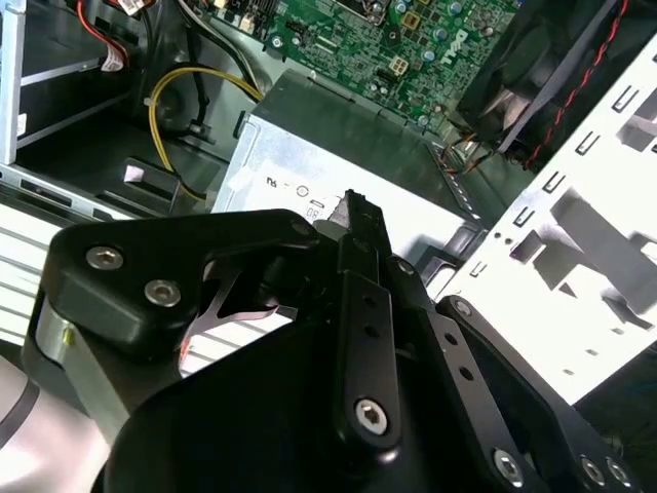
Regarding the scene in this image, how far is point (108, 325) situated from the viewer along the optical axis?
7.2 cm

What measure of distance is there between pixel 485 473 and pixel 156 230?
78 millimetres

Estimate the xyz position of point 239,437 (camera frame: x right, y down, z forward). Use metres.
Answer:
(-0.013, 0.029, 0.061)

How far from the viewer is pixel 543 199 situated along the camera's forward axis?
0.202 meters

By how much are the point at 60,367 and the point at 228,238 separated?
0.044 meters

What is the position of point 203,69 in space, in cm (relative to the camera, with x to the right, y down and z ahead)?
(-8.8, -12.4, 28.9)

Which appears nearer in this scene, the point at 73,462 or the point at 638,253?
the point at 638,253

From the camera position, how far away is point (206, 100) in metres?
0.346

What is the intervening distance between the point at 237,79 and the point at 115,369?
0.274 m

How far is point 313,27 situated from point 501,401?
0.293 m

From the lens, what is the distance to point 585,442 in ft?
0.279

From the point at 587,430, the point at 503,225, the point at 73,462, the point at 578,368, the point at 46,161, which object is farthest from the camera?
the point at 578,368

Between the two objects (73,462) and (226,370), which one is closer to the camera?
(226,370)

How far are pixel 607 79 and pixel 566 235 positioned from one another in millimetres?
255

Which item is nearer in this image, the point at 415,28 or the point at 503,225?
the point at 503,225

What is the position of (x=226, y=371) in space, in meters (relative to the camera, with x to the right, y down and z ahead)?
(-0.017, 0.022, 0.070)

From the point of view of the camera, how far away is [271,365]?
0.076 metres

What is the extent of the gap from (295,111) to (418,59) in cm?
13.1

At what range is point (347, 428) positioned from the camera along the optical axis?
0.061 meters

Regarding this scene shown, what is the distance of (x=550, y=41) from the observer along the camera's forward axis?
20.4 centimetres

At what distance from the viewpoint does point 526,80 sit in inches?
8.37

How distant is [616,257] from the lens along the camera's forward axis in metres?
0.316

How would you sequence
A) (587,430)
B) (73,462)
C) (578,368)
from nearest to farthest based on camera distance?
(587,430)
(73,462)
(578,368)
